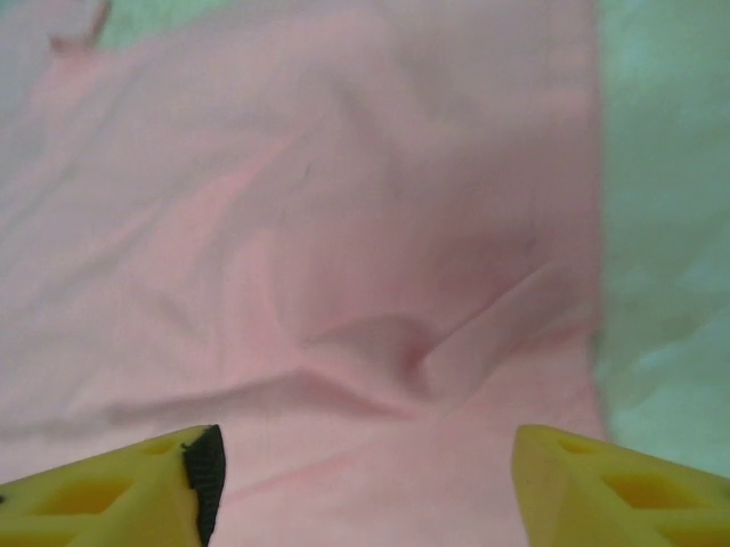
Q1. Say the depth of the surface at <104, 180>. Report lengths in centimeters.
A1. 31.2 cm

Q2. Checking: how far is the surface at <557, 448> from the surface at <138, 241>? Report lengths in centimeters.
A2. 27.6 cm

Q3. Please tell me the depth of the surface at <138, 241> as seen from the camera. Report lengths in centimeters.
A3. 28.2 cm

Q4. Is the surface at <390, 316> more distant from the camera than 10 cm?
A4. yes

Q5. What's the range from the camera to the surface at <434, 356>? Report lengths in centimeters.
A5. 19.1 cm

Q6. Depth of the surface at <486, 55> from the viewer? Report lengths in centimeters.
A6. 21.8 cm

